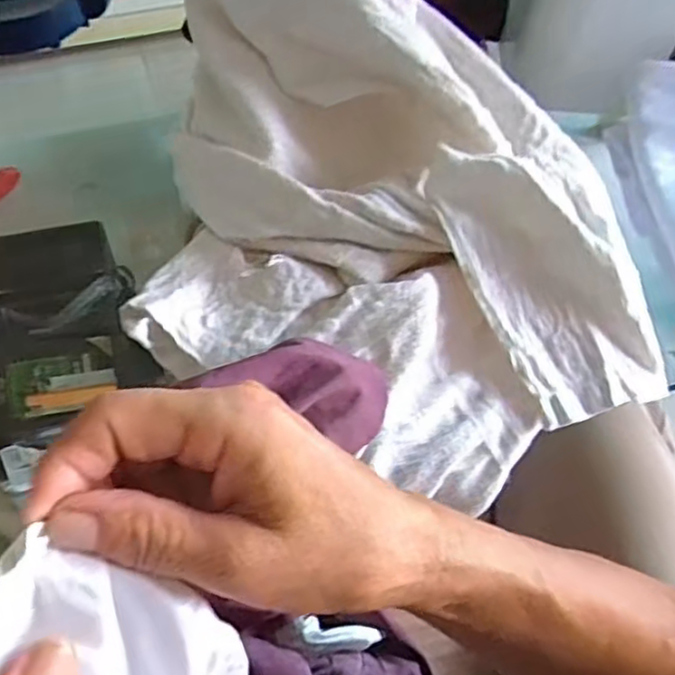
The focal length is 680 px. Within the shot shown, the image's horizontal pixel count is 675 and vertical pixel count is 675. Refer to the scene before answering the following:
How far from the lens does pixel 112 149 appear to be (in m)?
0.856

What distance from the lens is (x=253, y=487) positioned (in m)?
0.202

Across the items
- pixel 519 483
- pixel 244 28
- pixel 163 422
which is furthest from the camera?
pixel 519 483

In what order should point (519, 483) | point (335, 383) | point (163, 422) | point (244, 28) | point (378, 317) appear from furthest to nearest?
1. point (519, 483)
2. point (244, 28)
3. point (378, 317)
4. point (335, 383)
5. point (163, 422)

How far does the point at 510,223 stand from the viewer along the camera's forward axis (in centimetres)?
47.6

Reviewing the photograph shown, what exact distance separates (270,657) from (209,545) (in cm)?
19.3

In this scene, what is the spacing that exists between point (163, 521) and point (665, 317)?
481 mm

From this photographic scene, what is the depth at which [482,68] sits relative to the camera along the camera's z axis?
1.734ft

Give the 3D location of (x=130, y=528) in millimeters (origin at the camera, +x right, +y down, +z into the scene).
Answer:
(-62, 57, 196)

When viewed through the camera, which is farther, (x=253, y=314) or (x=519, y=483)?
(x=519, y=483)

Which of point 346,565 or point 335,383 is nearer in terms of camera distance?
point 346,565

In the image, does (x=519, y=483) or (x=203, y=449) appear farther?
(x=519, y=483)

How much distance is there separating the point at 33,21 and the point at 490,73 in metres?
0.496

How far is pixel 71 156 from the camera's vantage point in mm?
861

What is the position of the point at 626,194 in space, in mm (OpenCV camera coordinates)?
(249, -123, 632)

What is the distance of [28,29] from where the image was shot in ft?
2.355

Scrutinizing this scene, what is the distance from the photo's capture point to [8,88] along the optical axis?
83.1 centimetres

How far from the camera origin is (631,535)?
0.547 meters

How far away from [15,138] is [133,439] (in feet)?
2.593

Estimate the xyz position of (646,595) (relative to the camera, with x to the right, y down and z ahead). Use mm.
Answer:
(132, 112, 306)

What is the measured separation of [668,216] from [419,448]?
0.927ft

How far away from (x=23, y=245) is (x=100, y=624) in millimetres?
583

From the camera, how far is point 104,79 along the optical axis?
0.825 m
